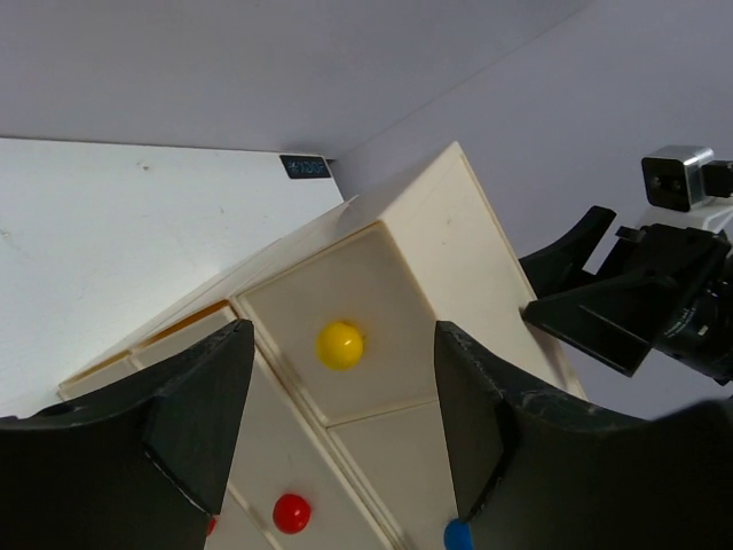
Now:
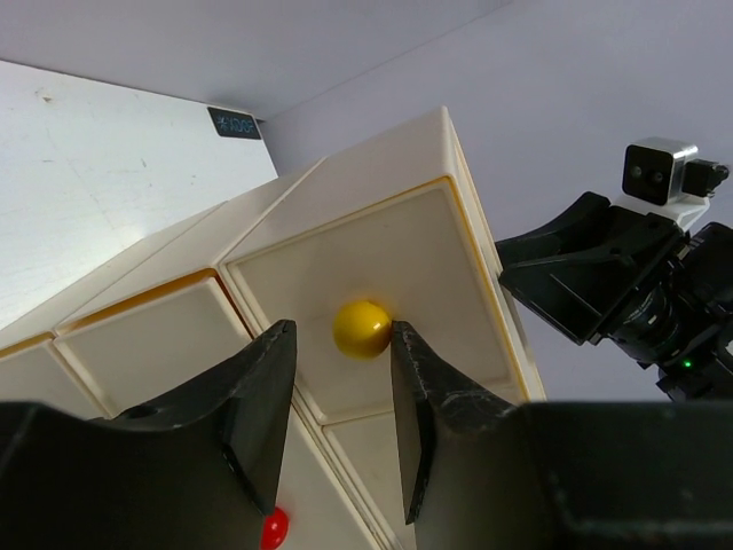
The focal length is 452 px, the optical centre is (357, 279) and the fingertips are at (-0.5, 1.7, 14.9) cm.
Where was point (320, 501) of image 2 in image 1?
[332, 493]
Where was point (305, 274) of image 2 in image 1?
[294, 302]
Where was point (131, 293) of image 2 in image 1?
[177, 319]
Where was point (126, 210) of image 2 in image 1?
[205, 250]
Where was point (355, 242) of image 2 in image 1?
[325, 275]
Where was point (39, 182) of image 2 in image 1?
[138, 233]
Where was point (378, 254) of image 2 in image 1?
[344, 285]
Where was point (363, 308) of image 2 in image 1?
[338, 328]
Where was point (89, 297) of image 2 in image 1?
[160, 322]
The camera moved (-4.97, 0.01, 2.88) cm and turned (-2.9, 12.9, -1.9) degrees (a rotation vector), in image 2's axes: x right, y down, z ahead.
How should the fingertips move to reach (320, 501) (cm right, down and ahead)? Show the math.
In image 1: (332, 493)
Lens distortion: small
Without the rotation = (332, 493) rotated by (2.9, -12.9, 1.9) degrees = (222, 471)
Disparity in x = 222 - 320 = -98 px
Pixels from centre = 222 - 357 = -135 px
Depth = (focal length * move right - pixels from centre * move ahead) / disparity = (452 * (-4.97) - (-135) * 2.88) / (-98) = (-2246.44 - (-388.8)) / (-98) = -1857.64 / (-98) = 19.0 cm
Right of the camera = (x - centre x) * depth / focal length = (320 - 357) * 19.0 / 452 = -1.6 cm
Down from the camera = (y - centre y) * depth / focal length = (501 - 279) * 19.0 / 452 = 9.3 cm
Offset = (right, down, depth) - fingertips = (-1.6, 9.3, 19.0) - (-0.5, 1.7, 14.9) = (-1.1, 7.6, 4.1) cm
Between the fingers? no
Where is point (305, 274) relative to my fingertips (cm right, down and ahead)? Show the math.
In image 1: (294, 302)
Lens distortion: small
Without the rotation = (294, 302) rotated by (2.9, -12.9, 1.9) degrees = (185, 276)
Disparity in x = 185 - 305 = -120 px
Pixels from centre = 185 - 357 = -172 px
Depth = (focal length * move right - pixels from centre * move ahead) / disparity = (452 * (-4.97) - (-172) * 2.88) / (-120) = (-2246.44 - (-495.36)) / (-120) = -1751.08 / (-120) = 14.6 cm
Right of the camera = (x - centre x) * depth / focal length = (305 - 357) * 14.6 / 452 = -1.7 cm
Down from the camera = (y - centre y) * depth / focal length = (274 - 279) * 14.6 / 452 = -0.2 cm
Offset = (right, down, depth) - fingertips = (-1.7, -0.2, 14.6) - (-0.5, 1.7, 14.9) = (-1.2, -1.9, -0.3) cm
Between the fingers? maybe
